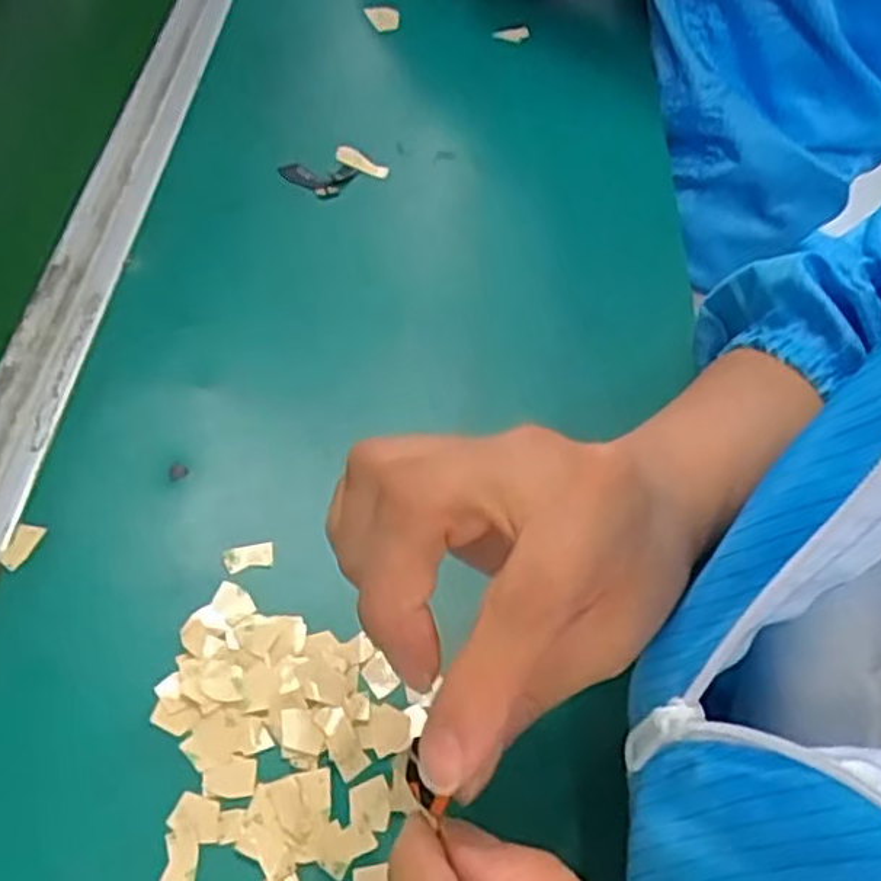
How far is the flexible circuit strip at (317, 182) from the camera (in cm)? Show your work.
Edge pixels: (277, 169), (358, 174)
Real size ≈ 4.8 cm
Size in the image = √((358 - 277)² + (174 - 169)²) = 81 px
Focal length ≈ 880 px
Distance from the camera = focal length × real size / size in the image = 880 × 4.8 / 81 = 52.1 cm
